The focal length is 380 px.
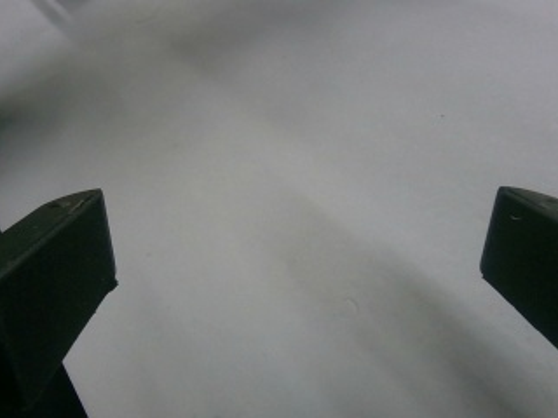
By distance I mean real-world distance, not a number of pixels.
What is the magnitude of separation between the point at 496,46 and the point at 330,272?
125 mm

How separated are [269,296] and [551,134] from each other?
0.122m

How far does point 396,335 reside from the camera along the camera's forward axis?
12.6 cm

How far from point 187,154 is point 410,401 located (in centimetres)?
14.8

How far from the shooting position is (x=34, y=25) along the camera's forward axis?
0.329 m

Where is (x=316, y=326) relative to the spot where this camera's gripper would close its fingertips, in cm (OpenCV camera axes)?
(0.7, 3.6, 2.3)

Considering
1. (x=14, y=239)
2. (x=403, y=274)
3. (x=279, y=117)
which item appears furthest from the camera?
(x=279, y=117)

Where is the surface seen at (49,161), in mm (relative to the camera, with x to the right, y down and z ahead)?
(-144, -30, 233)

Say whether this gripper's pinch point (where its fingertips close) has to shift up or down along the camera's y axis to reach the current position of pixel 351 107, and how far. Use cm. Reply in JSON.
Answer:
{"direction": "up", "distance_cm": 5.4}

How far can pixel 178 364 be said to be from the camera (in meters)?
0.145

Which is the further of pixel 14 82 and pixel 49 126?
pixel 14 82

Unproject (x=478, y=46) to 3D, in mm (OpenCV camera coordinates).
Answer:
(90, -73, 172)

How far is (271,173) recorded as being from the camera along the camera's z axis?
17.4cm

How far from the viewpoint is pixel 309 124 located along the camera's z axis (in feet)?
0.593

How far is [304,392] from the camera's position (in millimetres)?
126

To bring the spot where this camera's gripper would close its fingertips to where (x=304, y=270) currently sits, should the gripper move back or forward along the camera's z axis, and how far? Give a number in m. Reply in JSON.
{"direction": "forward", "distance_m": 0.035}

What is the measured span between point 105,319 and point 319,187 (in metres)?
0.111

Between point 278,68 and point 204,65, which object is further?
point 204,65

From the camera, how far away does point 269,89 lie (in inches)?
7.89

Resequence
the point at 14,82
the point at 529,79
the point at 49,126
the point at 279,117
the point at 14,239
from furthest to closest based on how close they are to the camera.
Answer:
the point at 14,82 > the point at 49,126 > the point at 279,117 > the point at 529,79 > the point at 14,239

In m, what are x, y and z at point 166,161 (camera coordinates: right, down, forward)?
(-0.060, -0.025, 0.199)

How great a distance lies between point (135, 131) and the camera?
8.62 inches

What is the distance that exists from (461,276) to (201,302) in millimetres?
98

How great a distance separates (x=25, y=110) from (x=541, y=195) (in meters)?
0.314

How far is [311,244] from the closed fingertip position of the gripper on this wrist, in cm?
4.0

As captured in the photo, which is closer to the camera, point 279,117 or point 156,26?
point 279,117

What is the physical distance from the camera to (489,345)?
0.383 ft
